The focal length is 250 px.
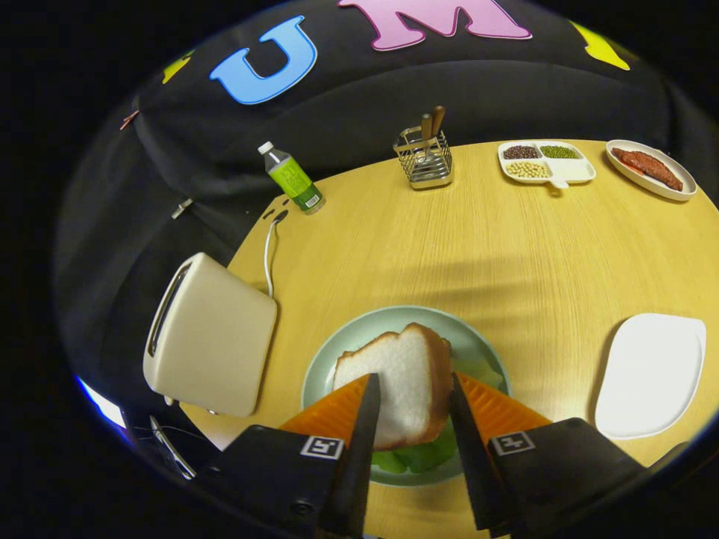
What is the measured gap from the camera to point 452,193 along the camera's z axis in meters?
0.364

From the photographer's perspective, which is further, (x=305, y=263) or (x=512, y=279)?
(x=305, y=263)

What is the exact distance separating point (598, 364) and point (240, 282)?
41.8 cm

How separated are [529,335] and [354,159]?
2.051 feet

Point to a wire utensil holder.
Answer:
[425,159]

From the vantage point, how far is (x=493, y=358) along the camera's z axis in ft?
0.518

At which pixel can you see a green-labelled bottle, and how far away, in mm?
[292,180], 487 mm

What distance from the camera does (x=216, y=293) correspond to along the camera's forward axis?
27.1cm

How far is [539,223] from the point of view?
0.243 meters

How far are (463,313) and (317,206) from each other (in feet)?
1.446

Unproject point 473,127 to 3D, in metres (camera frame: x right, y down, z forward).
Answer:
(0.237, -0.384, 0.432)

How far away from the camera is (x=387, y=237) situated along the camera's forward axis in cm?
37.0

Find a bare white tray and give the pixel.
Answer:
(650,374)

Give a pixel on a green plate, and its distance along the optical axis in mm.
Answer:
[324,367], 236 mm

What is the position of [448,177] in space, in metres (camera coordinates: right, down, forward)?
(0.141, -0.181, 0.367)

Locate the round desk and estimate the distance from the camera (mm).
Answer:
(526, 254), 230 mm

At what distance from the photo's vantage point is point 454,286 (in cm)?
25.7

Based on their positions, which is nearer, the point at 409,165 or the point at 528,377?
the point at 528,377

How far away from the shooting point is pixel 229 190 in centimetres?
80.9

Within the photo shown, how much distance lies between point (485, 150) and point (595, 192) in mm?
263

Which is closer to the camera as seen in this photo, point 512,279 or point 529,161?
point 512,279

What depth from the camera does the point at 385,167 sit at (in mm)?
555

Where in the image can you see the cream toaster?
(208,344)
